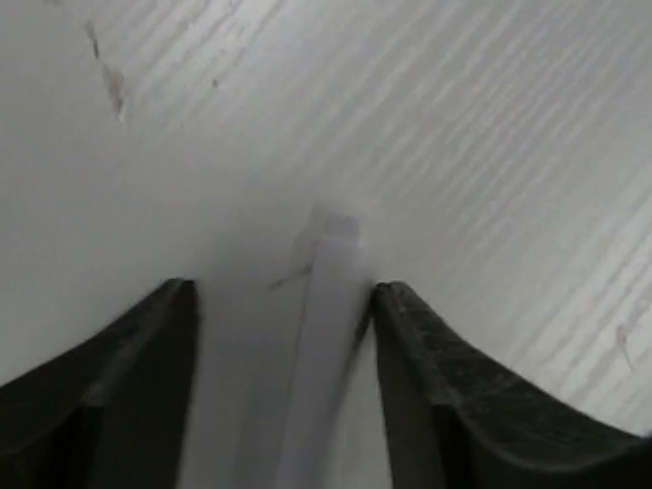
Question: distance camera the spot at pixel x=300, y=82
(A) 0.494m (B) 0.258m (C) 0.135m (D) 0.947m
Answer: (C)

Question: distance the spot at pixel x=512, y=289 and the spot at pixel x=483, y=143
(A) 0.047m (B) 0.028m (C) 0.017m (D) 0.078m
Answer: (B)

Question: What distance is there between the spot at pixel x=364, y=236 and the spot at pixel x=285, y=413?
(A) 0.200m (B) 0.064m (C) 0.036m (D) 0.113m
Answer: (C)

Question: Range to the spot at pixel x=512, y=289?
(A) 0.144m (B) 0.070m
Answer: (A)

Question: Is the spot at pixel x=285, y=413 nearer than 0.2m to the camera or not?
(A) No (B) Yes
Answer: (B)

